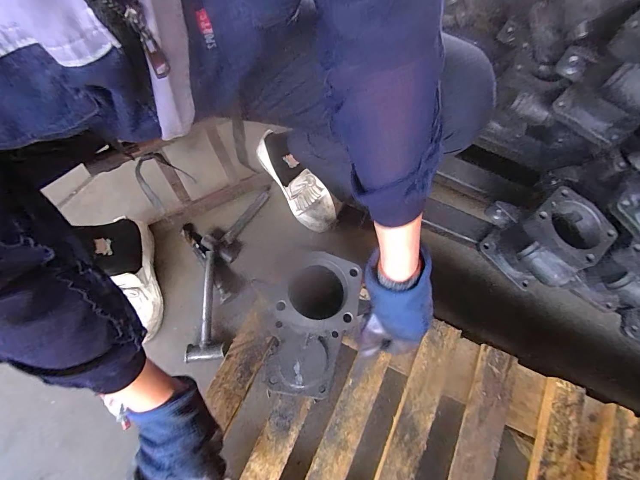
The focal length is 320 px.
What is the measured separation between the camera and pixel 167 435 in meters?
0.351

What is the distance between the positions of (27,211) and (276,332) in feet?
1.095

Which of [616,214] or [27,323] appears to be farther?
[616,214]

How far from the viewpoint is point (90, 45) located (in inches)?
5.52

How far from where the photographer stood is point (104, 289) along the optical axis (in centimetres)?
28.6

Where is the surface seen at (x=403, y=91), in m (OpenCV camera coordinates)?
(0.072, -0.129, 0.276)

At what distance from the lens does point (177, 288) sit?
0.643 m

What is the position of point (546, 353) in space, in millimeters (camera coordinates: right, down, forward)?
(542, 272, 765)

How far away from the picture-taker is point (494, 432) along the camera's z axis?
1.582 ft

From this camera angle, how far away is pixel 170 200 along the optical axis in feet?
2.096

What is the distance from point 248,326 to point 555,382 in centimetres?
49.9

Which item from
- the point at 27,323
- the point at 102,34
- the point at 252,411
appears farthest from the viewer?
the point at 252,411

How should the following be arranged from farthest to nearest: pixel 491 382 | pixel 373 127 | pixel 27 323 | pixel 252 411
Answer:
1. pixel 252 411
2. pixel 491 382
3. pixel 373 127
4. pixel 27 323

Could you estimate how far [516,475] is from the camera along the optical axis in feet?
1.946

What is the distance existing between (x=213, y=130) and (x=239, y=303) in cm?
35.0

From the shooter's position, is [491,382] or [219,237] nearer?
[491,382]

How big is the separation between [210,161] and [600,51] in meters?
0.661

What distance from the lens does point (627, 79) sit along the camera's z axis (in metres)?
0.420

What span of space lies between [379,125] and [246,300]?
46.8 centimetres

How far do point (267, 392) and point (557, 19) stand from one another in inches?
31.91

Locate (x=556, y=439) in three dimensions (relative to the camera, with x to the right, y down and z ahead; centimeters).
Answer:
(35.7, 30.0, 48.1)

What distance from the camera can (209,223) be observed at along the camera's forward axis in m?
0.700

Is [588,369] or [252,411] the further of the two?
[588,369]
